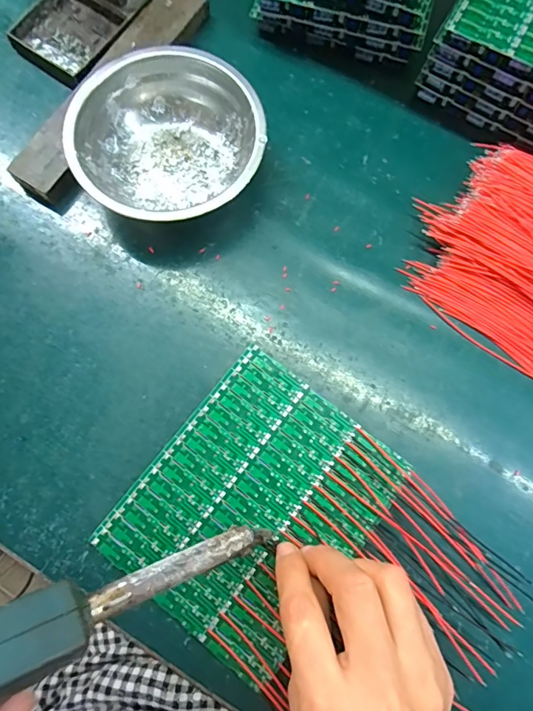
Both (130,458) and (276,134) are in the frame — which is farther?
(276,134)

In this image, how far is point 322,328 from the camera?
304 millimetres

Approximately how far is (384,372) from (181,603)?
0.186m

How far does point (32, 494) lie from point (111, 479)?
0.160ft

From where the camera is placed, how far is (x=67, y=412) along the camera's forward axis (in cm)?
29.0

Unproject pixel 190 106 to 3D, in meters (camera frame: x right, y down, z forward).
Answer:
(-0.056, -0.184, 0.331)

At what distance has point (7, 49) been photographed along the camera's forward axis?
0.349 m

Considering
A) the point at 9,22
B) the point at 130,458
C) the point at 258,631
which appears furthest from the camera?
the point at 9,22

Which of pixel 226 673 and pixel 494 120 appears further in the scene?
pixel 494 120

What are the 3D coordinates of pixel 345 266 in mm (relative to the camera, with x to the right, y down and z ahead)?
(55, -62, 315)

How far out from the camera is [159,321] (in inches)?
11.95

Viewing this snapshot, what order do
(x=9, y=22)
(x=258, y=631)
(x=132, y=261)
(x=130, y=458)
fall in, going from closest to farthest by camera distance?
(x=258, y=631)
(x=130, y=458)
(x=132, y=261)
(x=9, y=22)

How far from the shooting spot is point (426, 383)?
0.970 ft

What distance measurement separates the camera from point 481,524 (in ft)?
0.902

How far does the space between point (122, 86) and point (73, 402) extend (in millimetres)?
221

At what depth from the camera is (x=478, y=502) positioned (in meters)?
0.278

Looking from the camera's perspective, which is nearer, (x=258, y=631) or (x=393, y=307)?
(x=258, y=631)

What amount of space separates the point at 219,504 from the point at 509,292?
0.232 m

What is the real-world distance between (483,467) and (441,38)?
0.281 meters

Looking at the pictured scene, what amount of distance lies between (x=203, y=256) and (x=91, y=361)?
105mm

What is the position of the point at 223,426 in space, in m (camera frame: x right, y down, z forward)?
(-0.027, 0.043, 0.276)

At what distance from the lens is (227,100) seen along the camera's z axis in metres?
0.316

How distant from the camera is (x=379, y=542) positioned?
0.260m
